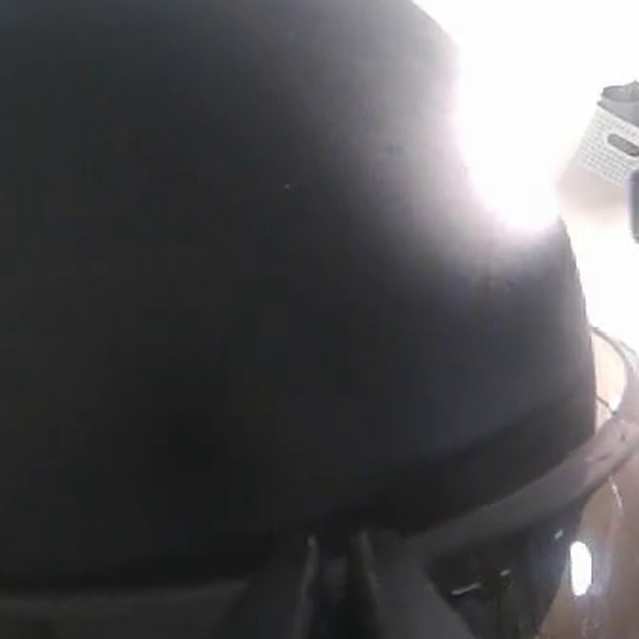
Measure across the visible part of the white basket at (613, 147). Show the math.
Real size ≈ 7.4 cm
Edge pixels: (610, 179), (636, 128)
Size in the image = sqrt((636 - 610)^2 + (179 - 128)^2) = 57 px
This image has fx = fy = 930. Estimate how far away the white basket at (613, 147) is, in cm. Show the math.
Distance from the camera = focal length * real size / size in the image = 930 * 7.4 / 57 = 120.7 cm
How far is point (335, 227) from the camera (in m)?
0.141
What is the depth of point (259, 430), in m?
0.137
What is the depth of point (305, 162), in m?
0.142
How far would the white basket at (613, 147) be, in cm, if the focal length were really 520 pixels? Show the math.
Distance from the camera = focal length * real size / size in the image = 520 * 7.4 / 57 = 67.5 cm
